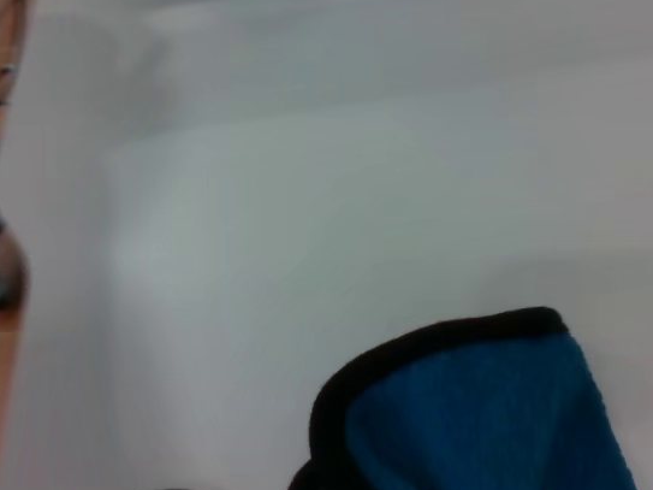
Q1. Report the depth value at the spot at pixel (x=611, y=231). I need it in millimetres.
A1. 291

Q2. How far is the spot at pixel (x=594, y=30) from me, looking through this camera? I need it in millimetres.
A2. 355

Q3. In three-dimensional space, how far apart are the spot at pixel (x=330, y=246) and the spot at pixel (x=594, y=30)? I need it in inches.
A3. 6.8

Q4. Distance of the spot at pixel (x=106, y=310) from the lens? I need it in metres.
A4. 0.300

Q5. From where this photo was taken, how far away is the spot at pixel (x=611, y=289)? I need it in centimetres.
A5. 27.7

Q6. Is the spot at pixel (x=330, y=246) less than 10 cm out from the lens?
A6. no

